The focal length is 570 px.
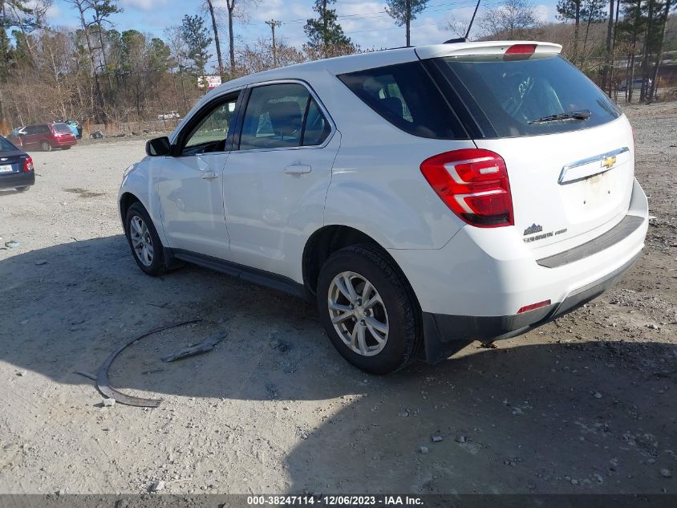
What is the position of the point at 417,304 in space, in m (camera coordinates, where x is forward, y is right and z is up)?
(3.23, 0.45, -0.29)

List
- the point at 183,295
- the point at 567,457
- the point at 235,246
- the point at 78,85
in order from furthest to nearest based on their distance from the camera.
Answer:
the point at 78,85 > the point at 183,295 > the point at 235,246 > the point at 567,457

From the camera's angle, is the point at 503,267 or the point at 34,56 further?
the point at 34,56

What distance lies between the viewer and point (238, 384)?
369 cm

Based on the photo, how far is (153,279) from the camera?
5.92m

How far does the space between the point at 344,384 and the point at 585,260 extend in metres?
1.59

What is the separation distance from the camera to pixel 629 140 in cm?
365

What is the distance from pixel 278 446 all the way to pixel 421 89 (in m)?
2.07

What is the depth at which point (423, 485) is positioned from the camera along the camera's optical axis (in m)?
2.65

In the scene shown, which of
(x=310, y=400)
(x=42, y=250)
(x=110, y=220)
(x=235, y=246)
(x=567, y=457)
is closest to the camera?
(x=567, y=457)

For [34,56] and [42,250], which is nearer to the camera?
[42,250]

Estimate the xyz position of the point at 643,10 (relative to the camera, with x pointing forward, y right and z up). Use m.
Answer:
(43.11, 23.06, 18.42)

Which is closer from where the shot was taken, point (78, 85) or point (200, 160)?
point (200, 160)

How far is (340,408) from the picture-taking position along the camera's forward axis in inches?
130

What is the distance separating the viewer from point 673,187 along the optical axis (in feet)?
26.6

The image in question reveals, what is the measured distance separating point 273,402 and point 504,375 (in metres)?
1.42

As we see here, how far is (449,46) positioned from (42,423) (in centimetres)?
323

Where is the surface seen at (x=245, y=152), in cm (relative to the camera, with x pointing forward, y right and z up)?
(426, -70, 76)

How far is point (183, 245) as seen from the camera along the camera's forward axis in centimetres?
524

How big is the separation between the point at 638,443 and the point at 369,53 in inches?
103

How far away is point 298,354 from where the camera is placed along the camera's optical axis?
158 inches

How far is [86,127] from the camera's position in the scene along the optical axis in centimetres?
4348

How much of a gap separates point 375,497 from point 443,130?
5.98 feet
